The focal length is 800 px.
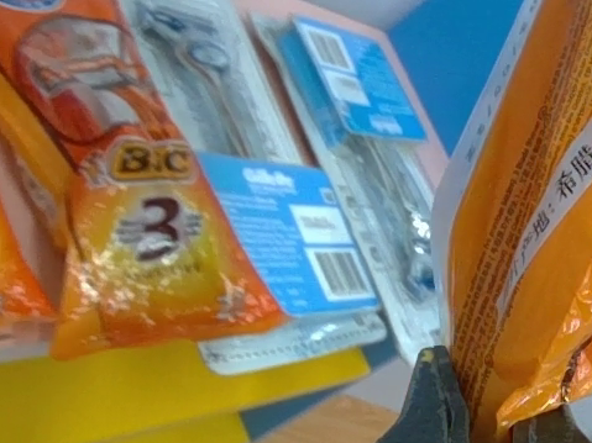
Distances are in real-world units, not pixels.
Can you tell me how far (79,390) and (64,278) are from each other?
0.595ft

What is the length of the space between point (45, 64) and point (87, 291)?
76 mm

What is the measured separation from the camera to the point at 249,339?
304mm

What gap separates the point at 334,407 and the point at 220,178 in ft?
2.23

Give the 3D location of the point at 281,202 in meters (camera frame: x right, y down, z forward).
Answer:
(-0.004, -0.007, 0.342)

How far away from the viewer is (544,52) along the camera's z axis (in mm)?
113

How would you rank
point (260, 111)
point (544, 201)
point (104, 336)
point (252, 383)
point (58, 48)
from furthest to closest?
point (252, 383)
point (260, 111)
point (58, 48)
point (104, 336)
point (544, 201)

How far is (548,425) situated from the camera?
97 mm

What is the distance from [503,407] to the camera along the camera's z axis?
102 millimetres

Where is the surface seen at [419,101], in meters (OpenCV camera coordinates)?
(0.082, -0.079, 0.533)

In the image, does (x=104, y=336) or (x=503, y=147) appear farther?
(x=104, y=336)

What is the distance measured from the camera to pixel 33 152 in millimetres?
271

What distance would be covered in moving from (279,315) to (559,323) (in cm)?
18.8

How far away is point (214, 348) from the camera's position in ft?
0.97

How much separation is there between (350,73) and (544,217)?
0.34 meters

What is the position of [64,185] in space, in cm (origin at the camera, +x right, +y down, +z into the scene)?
(-6.7, -1.0, 26.7)

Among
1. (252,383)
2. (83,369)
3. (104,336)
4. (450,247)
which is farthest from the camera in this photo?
(252,383)

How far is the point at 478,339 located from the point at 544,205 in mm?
22

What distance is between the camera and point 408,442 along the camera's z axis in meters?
0.10

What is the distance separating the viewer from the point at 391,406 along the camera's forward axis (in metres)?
1.01

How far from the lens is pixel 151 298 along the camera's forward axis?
10.32 inches

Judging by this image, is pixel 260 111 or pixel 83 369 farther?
pixel 83 369

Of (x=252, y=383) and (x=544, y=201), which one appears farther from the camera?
(x=252, y=383)
